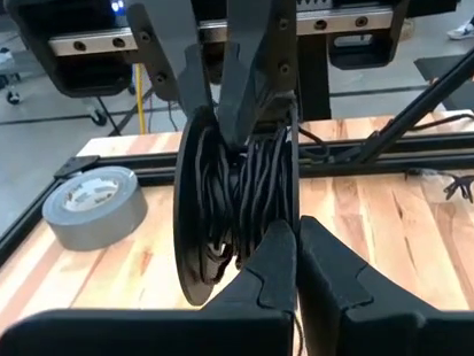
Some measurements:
<question>to reach the black spool do the jaws go right? Answer yes or no.</question>
<answer>No</answer>
<question>From this vantage point, how far off is the black spool? A rough figure will do. Use a full sentence.</question>
<answer>The image puts the black spool at a depth of 13 cm.</answer>
